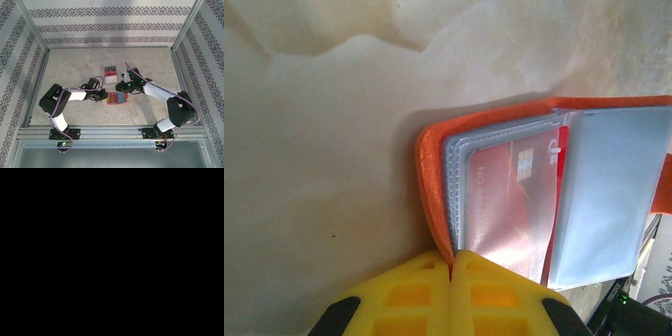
(1) Am I, at my fingertips, closer than 60 mm to the red credit card located at (512,195)?
A: No
B: Yes
Solution: B
